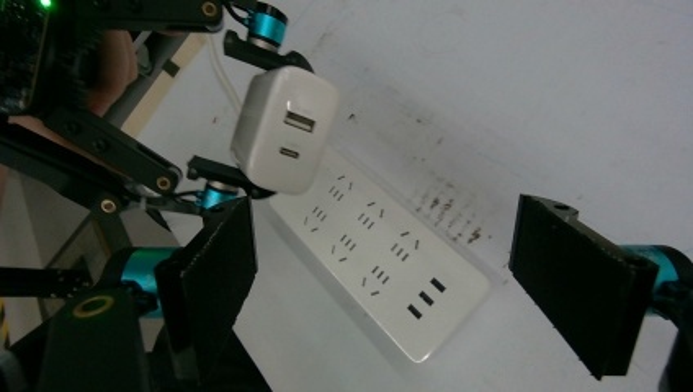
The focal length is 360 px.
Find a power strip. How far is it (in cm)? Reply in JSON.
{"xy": [417, 288], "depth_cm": 28.1}
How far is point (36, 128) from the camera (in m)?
0.130
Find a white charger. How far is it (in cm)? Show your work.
Location: (291, 98)
Edge pixels: (264, 186), (302, 69)
Span in pixels = sqrt((302 - 264)**2 + (186 - 69)**2) = 123 px
True span ~ 4.6 cm
Depth = focal length * true span / span in pixels = 360 * 4.6 / 123 = 13.5 cm
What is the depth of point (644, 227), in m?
0.250
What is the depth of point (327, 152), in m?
0.353
